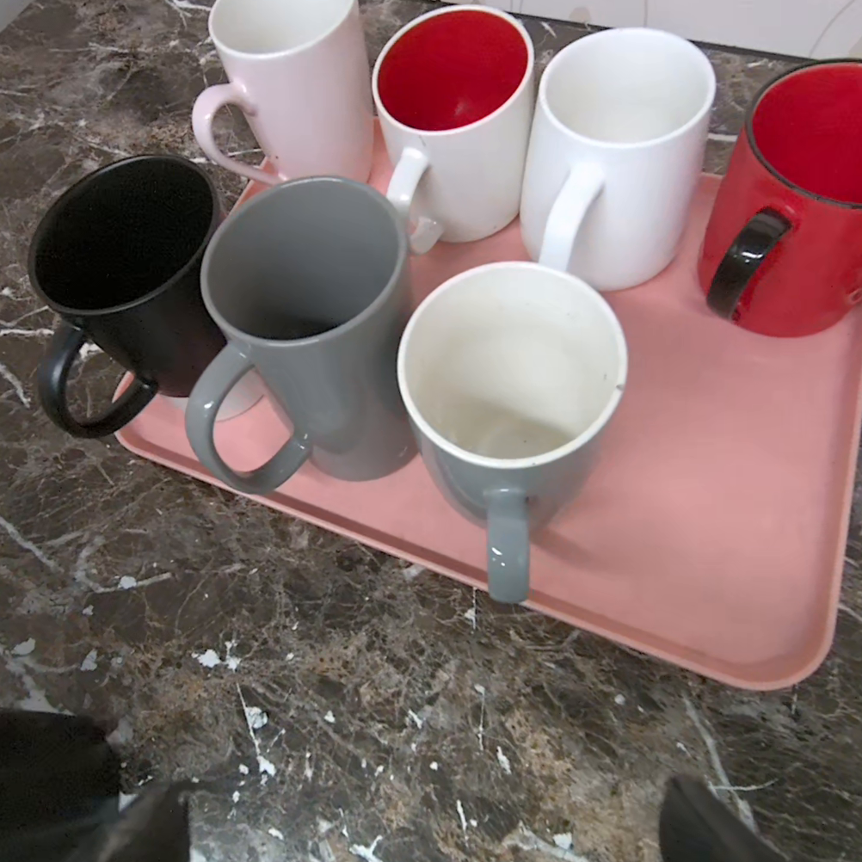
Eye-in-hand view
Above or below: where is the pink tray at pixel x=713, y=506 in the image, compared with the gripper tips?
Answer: Above
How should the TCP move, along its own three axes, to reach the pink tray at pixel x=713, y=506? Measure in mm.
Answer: 143 mm to the right, then 48 mm down, then 179 mm forward
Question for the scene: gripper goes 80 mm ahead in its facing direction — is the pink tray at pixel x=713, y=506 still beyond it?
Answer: Yes
